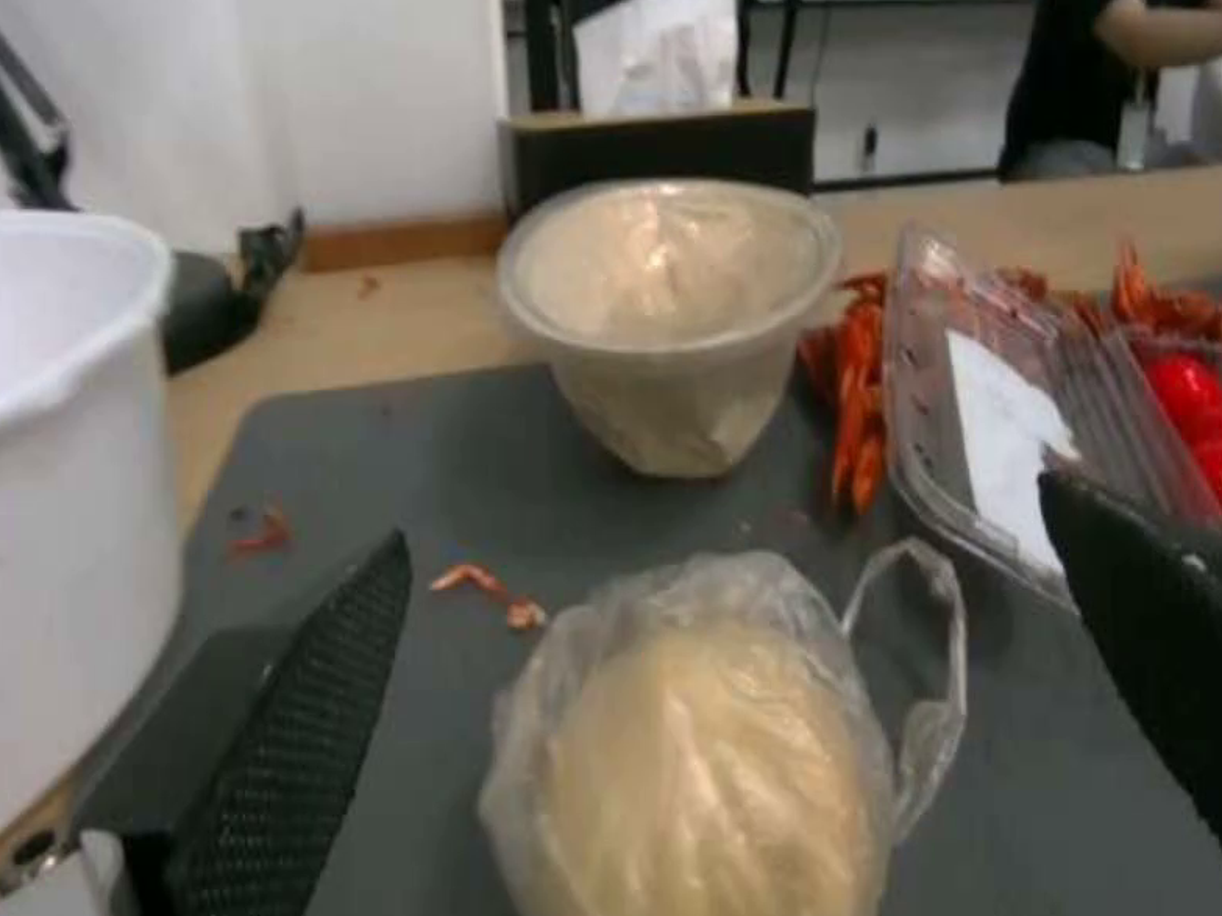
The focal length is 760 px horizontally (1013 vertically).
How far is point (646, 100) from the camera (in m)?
0.582
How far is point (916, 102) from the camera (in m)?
2.852
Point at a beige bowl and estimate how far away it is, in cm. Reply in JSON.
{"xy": [667, 312], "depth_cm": 40.0}
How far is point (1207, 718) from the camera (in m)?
0.082
